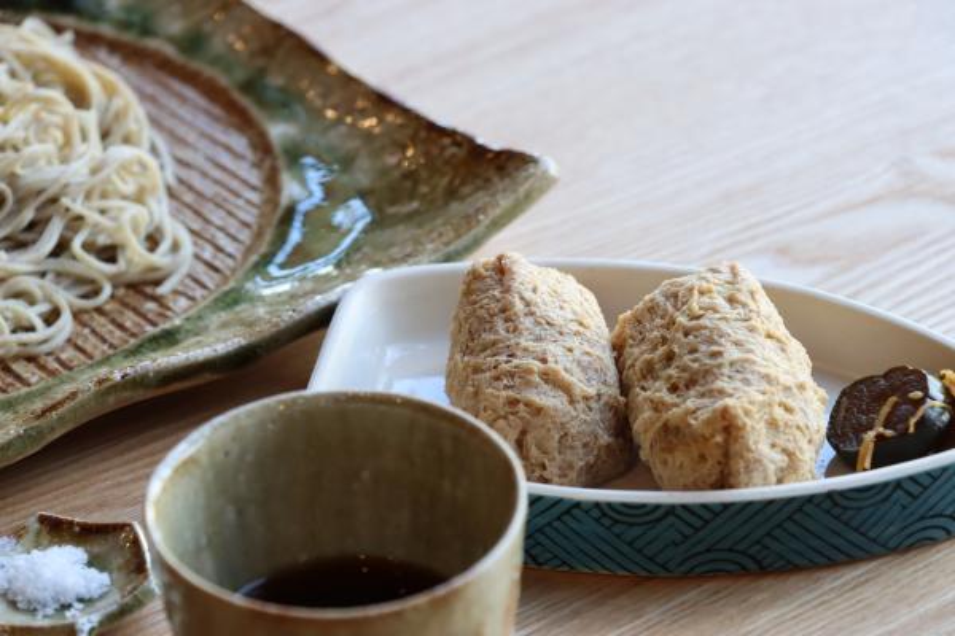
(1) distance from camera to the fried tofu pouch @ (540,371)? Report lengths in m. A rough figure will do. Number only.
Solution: 0.58
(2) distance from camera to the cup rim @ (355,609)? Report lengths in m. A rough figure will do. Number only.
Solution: 0.46
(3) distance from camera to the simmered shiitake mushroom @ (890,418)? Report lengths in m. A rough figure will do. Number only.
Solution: 0.59
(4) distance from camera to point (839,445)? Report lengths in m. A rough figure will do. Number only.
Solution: 0.59
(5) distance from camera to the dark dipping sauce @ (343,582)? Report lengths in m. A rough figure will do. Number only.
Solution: 0.51
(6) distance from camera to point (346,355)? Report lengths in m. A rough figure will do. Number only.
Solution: 0.64
